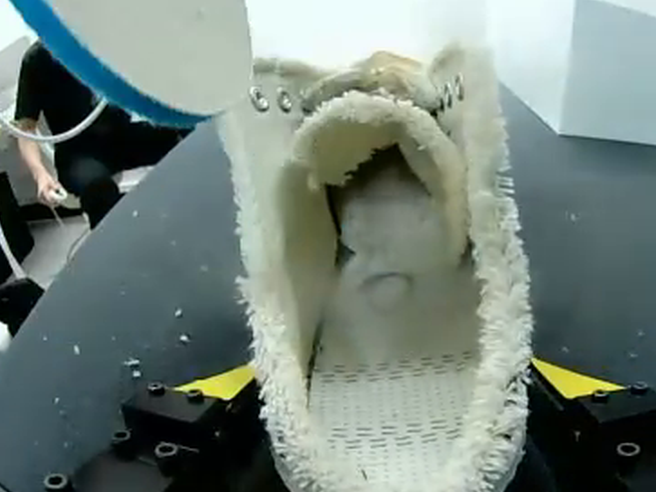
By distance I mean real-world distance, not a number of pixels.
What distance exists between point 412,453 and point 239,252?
0.454 ft

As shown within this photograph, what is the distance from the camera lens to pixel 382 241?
15.4 cm

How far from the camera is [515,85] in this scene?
16.59 inches

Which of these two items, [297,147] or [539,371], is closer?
[539,371]

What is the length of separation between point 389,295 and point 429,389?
43 mm

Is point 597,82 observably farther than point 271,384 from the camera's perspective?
Yes

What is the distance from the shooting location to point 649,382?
0.332 ft

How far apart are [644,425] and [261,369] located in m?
0.090

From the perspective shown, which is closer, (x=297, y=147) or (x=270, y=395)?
(x=270, y=395)

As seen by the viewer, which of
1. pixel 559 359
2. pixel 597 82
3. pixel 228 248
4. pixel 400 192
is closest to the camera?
pixel 559 359

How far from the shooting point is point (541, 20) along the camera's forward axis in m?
0.311

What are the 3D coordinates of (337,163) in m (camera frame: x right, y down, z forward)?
(0.003, -0.032, 0.147)

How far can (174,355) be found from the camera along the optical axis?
0.483 ft

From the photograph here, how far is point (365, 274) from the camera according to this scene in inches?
6.05

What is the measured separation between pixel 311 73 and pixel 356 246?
0.263ft

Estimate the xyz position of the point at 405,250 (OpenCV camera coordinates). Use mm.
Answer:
(31, 2, 149)

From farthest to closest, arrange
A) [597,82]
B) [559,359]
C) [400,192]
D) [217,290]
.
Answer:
[597,82] > [217,290] > [400,192] > [559,359]

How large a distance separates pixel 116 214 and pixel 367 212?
20.5 cm

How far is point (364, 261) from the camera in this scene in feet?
0.514

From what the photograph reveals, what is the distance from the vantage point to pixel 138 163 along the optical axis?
130.9cm

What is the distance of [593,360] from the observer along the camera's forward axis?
0.117 m

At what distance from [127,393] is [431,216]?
14.3 cm

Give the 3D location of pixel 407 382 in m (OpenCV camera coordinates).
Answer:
(0.024, 0.044, 0.115)
